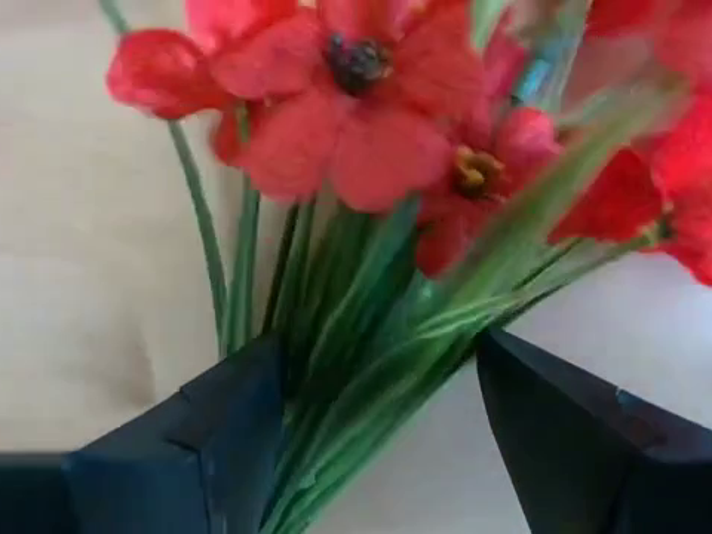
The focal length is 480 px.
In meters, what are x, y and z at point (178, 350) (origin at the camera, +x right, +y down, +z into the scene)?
(-0.048, 0.022, 0.128)

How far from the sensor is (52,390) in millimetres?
136

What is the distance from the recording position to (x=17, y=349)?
133 mm

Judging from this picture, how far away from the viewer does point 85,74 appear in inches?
4.41

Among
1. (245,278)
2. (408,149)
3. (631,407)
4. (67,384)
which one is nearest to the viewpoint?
(631,407)

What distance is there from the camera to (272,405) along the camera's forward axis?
0.279 ft

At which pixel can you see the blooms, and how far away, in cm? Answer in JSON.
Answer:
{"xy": [383, 152], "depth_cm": 8.8}

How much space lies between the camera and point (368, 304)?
0.098 meters

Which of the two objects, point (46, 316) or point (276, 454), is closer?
point (276, 454)

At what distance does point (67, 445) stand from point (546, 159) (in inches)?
5.91

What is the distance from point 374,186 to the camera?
0.292ft

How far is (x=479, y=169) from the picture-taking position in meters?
0.092

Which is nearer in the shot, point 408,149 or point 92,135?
point 408,149

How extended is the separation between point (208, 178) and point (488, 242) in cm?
6.6

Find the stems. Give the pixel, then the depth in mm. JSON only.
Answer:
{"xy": [368, 387], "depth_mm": 102}

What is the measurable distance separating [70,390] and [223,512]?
0.097 metres

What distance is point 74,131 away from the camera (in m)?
0.116

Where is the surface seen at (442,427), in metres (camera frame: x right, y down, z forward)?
(0.022, 0.041, 0.123)

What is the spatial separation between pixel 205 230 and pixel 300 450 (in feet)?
0.184
